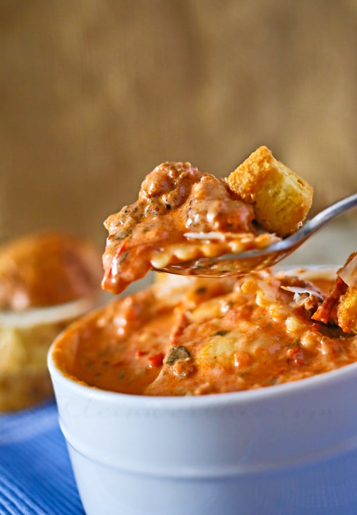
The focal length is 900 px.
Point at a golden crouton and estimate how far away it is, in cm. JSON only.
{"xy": [272, 192], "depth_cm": 23.0}
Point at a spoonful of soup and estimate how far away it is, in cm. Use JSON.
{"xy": [212, 222], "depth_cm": 22.1}
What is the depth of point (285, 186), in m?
0.230
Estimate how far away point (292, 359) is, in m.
0.222
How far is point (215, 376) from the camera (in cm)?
22.2
